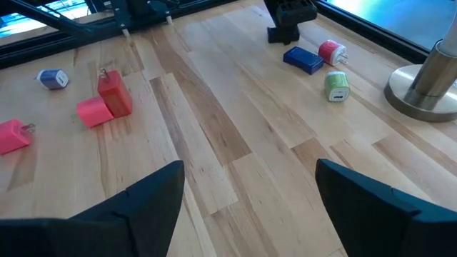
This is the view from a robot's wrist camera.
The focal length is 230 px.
Input: For my lab report, what is the width of the red block at (113, 91)?
[A] 0.038 metres
[B] 0.059 metres
Output: A
Input: longest dimension the red block at (113, 91)
[A] 0.066 metres
[B] 0.110 metres
Output: A
Input: Compute the real length of the blue block at (297, 57).
[A] 0.032 metres
[B] 0.063 metres
Output: B
Input: For the red block at (113, 91) and the blue block at (297, 57), which is farther from the camera?
[A] the blue block
[B] the red block
Output: A
